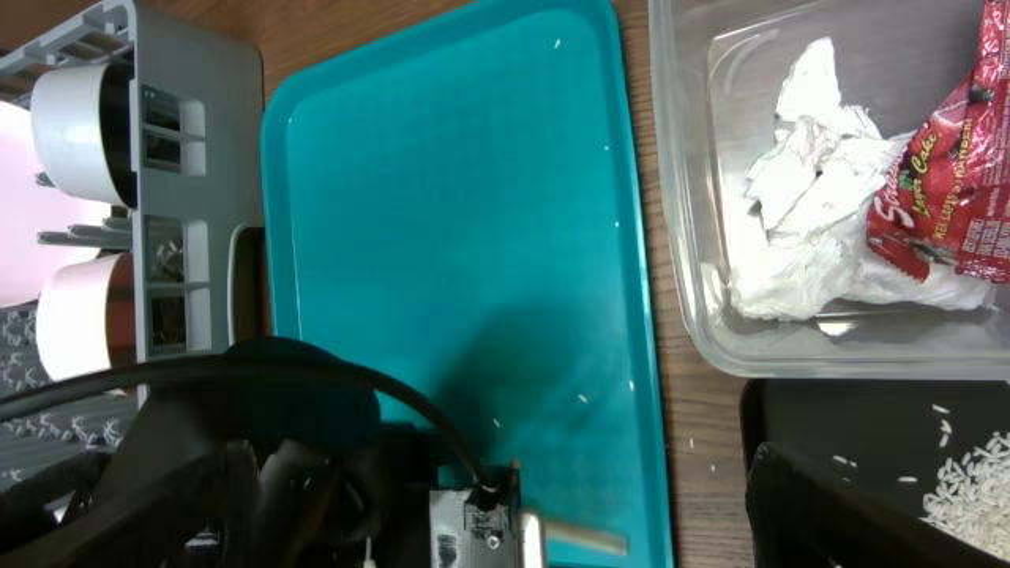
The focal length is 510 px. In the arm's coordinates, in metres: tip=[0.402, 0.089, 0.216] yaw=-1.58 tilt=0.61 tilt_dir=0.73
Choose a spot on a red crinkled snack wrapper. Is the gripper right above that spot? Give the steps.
Red crinkled snack wrapper: pixel (938, 207)
Going straight down, the gripper lands at: (666, 345)
Offset right in the image ≈ 0.111 m
Offset up in the image ≈ 0.065 m
Image right, in the arm's axes = (cos(yaw), sin(yaw)) = (cos(-1.58), sin(-1.58)) = (-0.009, -1.000)
Image up, in the arm's axes = (-sin(yaw), cos(yaw)) = (1.000, -0.009)
Move = offset right × image right + offset up × image up = 0.111 × (-0.009, -1.000) + 0.065 × (1.000, -0.009) = (0.064, -0.112) m
Goal = tip + move = (0.402, 0.089) + (0.064, -0.112) = (0.466, -0.023) m
Distance to move = √(0.064² + (-0.112)²) = 0.129 m
Lined up (within 0.02 m)? 0.129 ≥ 0.02, so no
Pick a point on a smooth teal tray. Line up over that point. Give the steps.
Smooth teal tray: pixel (458, 243)
Going straight down, the gripper lands at: (666, 345)
Offset right in the image ≈ -0.139 m
Offset up in the image ≈ 0.063 m
Image right, in the arm's axes = (cos(yaw), sin(yaw)) = (cos(-1.58), sin(-1.58)) = (-0.009, -1.000)
Image up, in the arm's axes = (-sin(yaw), cos(yaw)) = (1.000, -0.009)
Move = offset right × image right + offset up × image up = -0.139 × (-0.009, -1.000) + 0.063 × (1.000, -0.009) = (0.064, 0.138) m
Goal = tip + move = (0.402, 0.089) + (0.064, 0.138) = (0.466, 0.227) m
Distance to move = √(0.064² + 0.138²) = 0.152 m
Lined up to begin with (within 0.02 m)? 0.152 ≥ 0.02, so no
